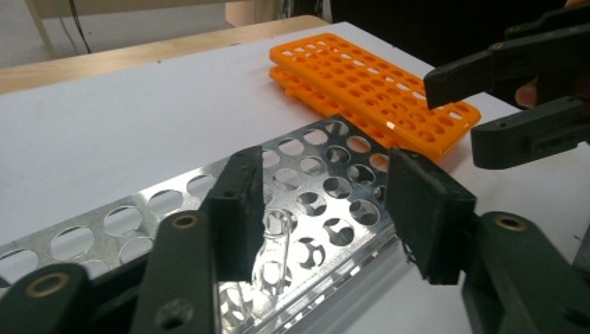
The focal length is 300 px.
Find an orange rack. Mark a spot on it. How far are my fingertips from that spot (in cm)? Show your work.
Where the fingertips would meet: at (321, 172), depth ≈ 11.2 cm
Orange rack: at (329, 73), depth ≈ 35.9 cm
Ahead = object depth - fingertip depth = 35.9 - 11.2 = 24.7 cm
Right of the fingertips ≈ 3.1 cm
Down from the fingertips ≈ -11.4 cm
Straight-line distance = √(ahead² + right² + down²) = √(24.7² + 3.1² + (-11.4)²) = 27.4 cm
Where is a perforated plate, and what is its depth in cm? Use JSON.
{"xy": [329, 226], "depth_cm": 17.5}
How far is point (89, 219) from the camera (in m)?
0.16
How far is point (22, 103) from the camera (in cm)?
32.2
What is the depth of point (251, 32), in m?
0.58
